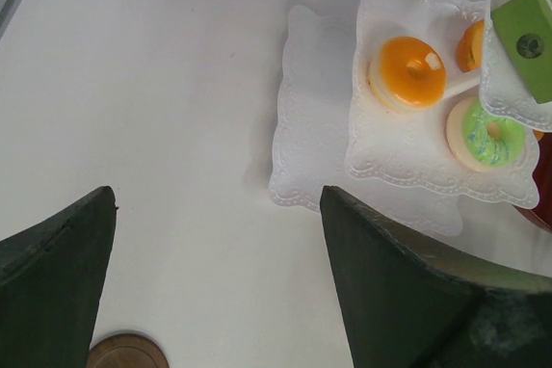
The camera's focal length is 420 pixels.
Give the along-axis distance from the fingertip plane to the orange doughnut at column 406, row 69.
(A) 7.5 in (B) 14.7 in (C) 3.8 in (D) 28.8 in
(A)
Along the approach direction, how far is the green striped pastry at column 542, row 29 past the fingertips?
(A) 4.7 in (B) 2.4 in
(A)
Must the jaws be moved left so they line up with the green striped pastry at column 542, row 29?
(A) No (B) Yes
(A)
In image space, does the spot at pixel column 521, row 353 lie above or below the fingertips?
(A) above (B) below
(B)
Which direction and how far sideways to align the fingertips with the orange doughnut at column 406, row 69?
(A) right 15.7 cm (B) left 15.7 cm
(A)
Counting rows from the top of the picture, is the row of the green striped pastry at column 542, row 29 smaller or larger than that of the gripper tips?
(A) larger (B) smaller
(B)
